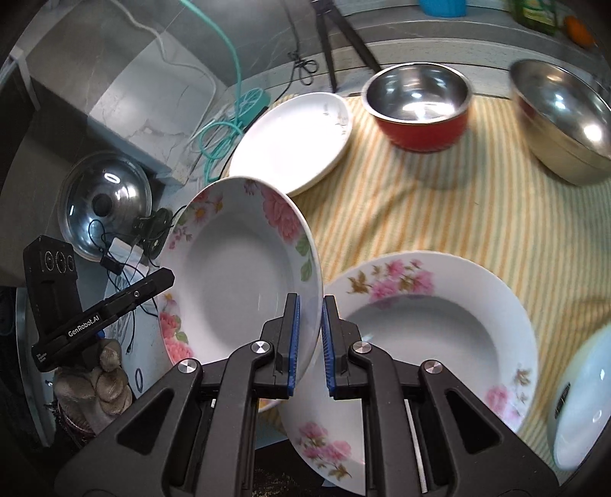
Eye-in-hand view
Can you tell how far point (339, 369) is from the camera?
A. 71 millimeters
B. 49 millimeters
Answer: A
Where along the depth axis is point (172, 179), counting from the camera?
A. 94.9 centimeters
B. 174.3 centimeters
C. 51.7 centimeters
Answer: C
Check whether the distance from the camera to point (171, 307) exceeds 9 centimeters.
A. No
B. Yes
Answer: B
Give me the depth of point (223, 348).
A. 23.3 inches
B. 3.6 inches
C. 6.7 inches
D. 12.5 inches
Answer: C
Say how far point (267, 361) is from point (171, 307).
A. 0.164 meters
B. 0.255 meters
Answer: A
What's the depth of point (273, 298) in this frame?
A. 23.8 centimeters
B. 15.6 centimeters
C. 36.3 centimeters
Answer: B
